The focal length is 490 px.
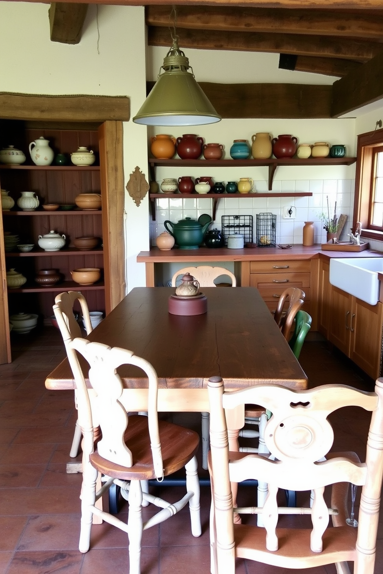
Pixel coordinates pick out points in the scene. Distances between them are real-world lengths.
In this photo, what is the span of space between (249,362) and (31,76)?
3.47m

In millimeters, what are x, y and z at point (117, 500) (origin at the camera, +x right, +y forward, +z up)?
(-328, 2207, -953)

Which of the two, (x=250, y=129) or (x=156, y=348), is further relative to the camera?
(x=250, y=129)

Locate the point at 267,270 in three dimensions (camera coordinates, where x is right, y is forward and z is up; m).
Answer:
(0.67, 4.37, 0.15)

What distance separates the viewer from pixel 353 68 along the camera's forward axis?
14.8ft

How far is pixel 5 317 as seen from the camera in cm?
409

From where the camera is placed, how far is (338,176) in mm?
4961

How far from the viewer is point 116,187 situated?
14.4ft

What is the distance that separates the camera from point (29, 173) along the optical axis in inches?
198

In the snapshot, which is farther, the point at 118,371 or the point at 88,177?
the point at 88,177

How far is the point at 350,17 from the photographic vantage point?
3549 mm

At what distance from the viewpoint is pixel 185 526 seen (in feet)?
6.95

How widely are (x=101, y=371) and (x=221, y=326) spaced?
908 mm

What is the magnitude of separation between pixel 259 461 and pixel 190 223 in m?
3.48

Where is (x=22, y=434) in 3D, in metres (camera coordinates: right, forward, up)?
(-1.01, 2.94, -0.88)

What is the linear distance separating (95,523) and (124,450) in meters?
0.70

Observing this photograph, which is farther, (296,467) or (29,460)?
(29,460)

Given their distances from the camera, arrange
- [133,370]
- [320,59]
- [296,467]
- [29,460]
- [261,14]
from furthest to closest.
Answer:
[320,59], [261,14], [29,460], [133,370], [296,467]

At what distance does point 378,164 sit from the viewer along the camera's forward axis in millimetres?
4656

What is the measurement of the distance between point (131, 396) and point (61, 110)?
319cm

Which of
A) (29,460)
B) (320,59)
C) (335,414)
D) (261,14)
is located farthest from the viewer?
(320,59)

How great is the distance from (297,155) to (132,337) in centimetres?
327

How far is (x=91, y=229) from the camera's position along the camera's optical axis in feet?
17.2
